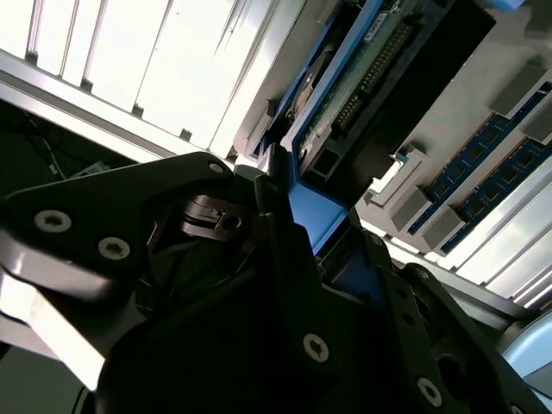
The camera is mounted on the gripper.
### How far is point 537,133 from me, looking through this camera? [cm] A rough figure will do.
24 cm

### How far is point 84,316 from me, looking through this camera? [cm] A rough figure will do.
6 cm

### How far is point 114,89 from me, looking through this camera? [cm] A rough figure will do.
25 cm

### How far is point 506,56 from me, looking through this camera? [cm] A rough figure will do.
23 cm

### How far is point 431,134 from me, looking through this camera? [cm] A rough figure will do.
26 cm

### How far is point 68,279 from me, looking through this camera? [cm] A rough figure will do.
6 cm

